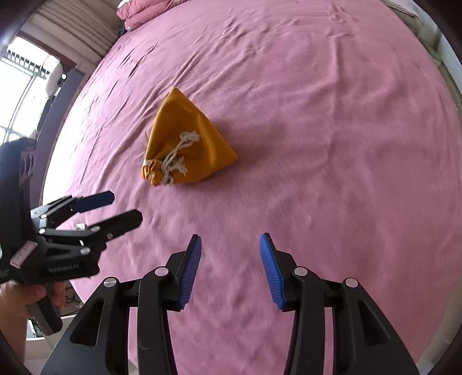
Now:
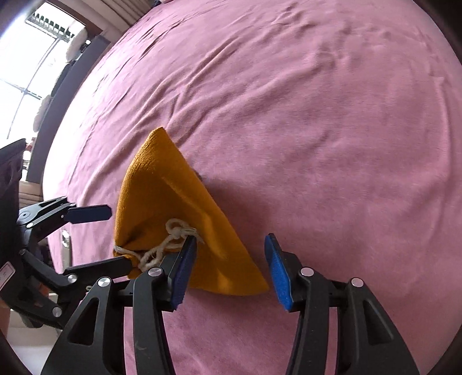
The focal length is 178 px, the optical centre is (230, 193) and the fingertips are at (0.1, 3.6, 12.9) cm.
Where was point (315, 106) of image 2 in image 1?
[244, 76]
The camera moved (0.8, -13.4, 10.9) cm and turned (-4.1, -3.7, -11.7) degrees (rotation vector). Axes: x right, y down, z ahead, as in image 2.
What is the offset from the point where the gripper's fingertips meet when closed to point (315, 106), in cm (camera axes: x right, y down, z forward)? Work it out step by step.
Same point in image 1: (244, 76)
Lens distortion: too large to triangulate
Depth by eye ≈ 13.6 cm
Right of the camera ≈ 7.9 cm
Down from the camera ≈ -8.1 cm
Offset = (right, down, depth) − fingertips = (7.9, -8.1, 13.6) − (0.1, 3.6, 12.9) = (7.8, -11.7, 0.7) cm
If I closed now, would that point be between the fingertips? no
